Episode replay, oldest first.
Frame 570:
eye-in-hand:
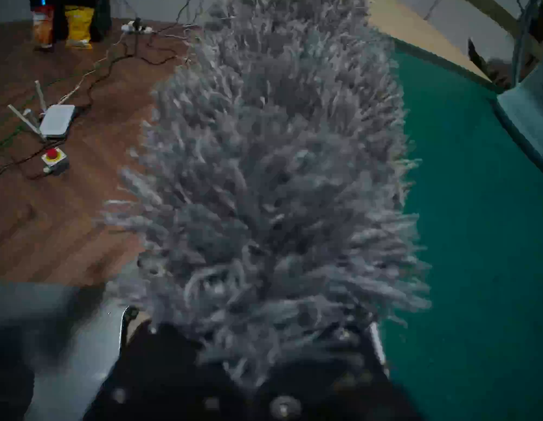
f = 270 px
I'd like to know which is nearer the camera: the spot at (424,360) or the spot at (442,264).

The spot at (424,360).

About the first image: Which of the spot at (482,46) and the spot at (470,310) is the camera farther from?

The spot at (482,46).

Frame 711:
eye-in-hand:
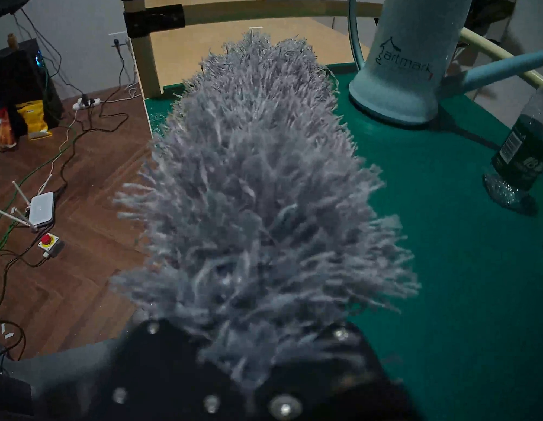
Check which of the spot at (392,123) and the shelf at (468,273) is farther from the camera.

The spot at (392,123).

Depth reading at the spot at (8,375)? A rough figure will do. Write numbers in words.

Fifty-nine centimetres.

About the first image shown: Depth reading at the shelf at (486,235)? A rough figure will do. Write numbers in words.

Sixteen centimetres.

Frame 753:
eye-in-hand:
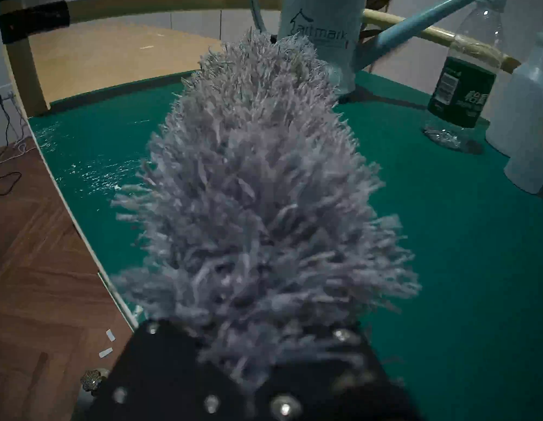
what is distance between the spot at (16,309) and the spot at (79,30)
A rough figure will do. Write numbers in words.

One hundred eighteen centimetres.

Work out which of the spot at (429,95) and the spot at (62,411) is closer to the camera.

The spot at (429,95).

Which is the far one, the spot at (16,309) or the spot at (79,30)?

The spot at (79,30).

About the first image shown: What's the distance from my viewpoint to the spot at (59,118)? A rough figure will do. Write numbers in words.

Ninety-nine centimetres.

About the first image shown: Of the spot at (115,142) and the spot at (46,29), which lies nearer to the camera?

The spot at (115,142).

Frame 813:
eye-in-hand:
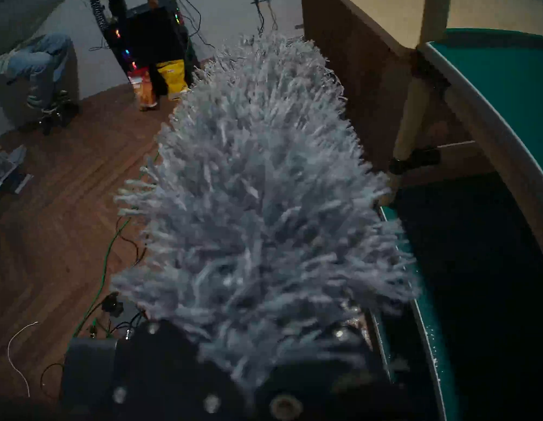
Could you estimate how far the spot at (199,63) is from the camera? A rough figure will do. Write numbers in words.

One hundred ninety-five centimetres.

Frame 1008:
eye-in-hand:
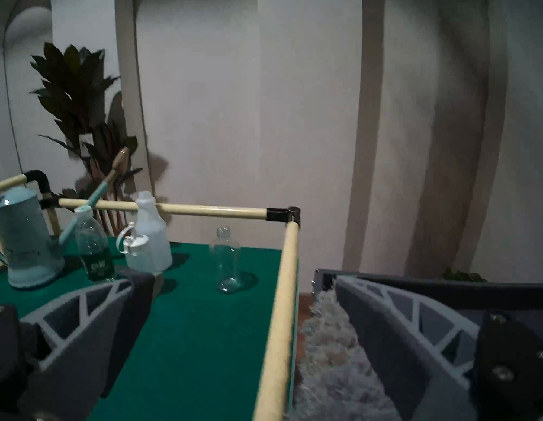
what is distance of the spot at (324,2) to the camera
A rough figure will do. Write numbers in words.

One hundred thirteen centimetres.

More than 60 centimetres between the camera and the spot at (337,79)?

Yep.

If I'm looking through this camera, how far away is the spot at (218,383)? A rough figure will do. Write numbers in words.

Thirty-five centimetres.

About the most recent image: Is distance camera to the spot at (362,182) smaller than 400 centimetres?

Yep.

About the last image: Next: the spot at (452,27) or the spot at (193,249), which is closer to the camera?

The spot at (193,249).

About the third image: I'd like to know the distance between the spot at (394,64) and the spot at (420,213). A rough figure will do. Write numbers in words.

One hundred forty-nine centimetres.

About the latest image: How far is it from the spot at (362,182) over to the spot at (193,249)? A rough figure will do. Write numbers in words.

One hundred twenty-four centimetres.

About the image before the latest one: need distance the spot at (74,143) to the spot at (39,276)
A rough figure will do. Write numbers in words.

One hundred six centimetres.

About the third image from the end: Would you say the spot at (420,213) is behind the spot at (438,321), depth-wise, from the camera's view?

Yep.

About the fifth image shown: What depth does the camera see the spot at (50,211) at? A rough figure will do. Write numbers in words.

Seventy-two centimetres.

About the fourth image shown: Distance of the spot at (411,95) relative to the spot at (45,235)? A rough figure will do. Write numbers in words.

One hundred seventy-one centimetres.

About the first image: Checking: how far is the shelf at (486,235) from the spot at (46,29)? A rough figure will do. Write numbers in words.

Two hundred seventeen centimetres.

